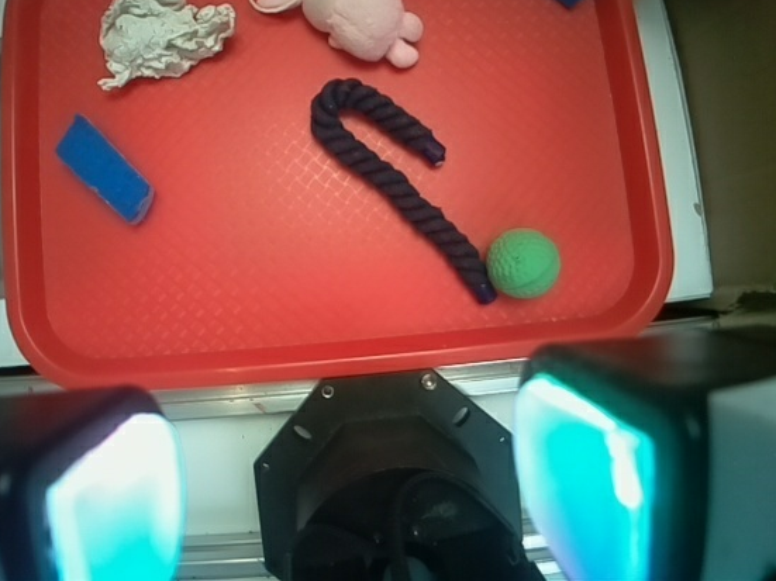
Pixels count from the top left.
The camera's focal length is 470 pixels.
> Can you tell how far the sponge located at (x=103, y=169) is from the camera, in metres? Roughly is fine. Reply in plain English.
The z-distance from the camera to the sponge located at (x=103, y=169) is 0.27 metres.
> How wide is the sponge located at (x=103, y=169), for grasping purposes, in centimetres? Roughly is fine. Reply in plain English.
A grasp on the sponge located at (x=103, y=169) requires a jaw opening of about 3 centimetres.
